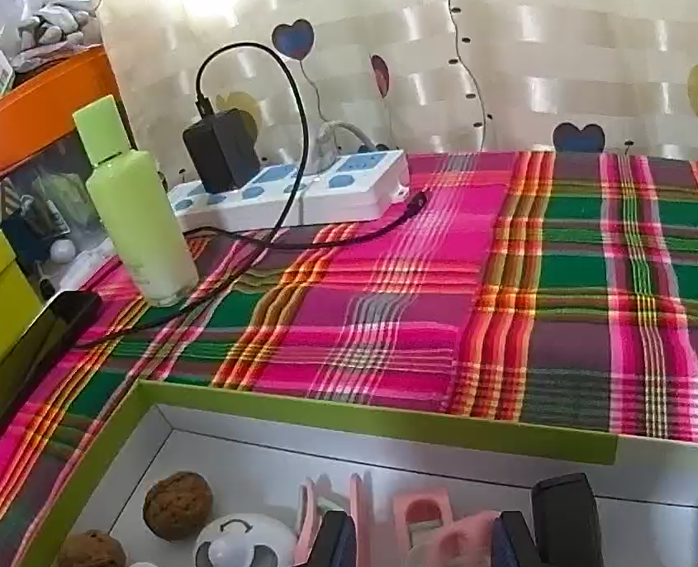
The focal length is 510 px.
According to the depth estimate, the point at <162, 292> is 13.5 in from the camera.
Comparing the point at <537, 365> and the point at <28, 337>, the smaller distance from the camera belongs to the point at <537, 365>.
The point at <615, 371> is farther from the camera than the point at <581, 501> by 2.6 in.
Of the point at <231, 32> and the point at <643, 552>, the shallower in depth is the point at <643, 552>.
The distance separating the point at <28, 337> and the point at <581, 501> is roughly 16.6 in.
